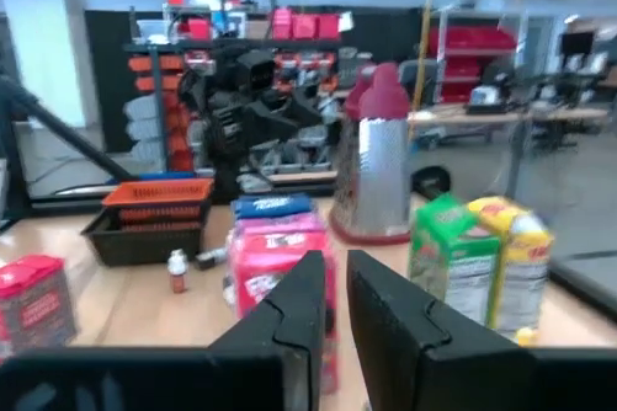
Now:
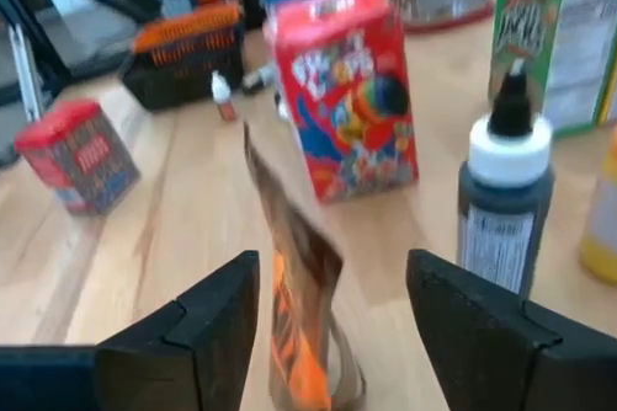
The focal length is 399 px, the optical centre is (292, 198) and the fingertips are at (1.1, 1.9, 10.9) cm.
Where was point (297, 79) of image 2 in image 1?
[249, 292]
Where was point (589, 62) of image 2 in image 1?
[472, 312]
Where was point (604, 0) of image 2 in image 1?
[479, 275]
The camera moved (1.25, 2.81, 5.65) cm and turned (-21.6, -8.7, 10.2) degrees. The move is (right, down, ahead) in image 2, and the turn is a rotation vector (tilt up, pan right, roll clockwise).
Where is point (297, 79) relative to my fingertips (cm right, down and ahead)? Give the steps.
Same point in image 1: (249, 292)
Lens distortion: small
Without the rotation = (249, 292) rotated by (21.6, 8.7, -10.2) degrees = (314, 141)
Shift in y = 141 - 79 = 62 px
Pixels from centre = 141 - 198 = -57 px
Depth = (focal length * move down - pixels from centre * move ahead) / shift = (399 * 2.81 - (-57) * 5.65) / 62 = (1121.19 - (-322.05)) / 62 = 1443.24 / 62 = 23.3 cm
Right of the camera = (x - centre x) * depth / focal length = (297 - 292) * 23.3 / 399 = 0.3 cm
Down from the camera = (y - centre y) * depth / focal length = (79 - 198) * 23.3 / 399 = -6.9 cm
Offset = (right, down, depth) - fingertips = (0.3, -6.9, 23.3) - (1.1, 1.9, 10.9) = (-0.8, -8.8, 12.4) cm
Between the fingers? no
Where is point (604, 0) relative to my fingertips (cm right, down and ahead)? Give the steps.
Same point in image 1: (479, 275)
Lens distortion: small
Without the rotation = (479, 275) rotated by (21.6, 8.7, -10.2) degrees = (561, 79)
Shift in y = 79 - 0 = 79 px
Pixels from centre = 79 - 198 = -119 px
Depth = (focal length * move down - pixels from centre * move ahead) / shift = (399 * 2.81 - (-119) * 5.65) / 79 = (1121.19 - (-672.35)) / 79 = 1793.54 / 79 = 22.7 cm
Right of the camera ≈ 18.0 cm
Down from the camera ≈ -11.4 cm
Offset = (right, down, depth) - fingertips = (18.0, -11.4, 22.7) - (1.1, 1.9, 10.9) = (16.9, -13.3, 11.8) cm
Between the fingers? no
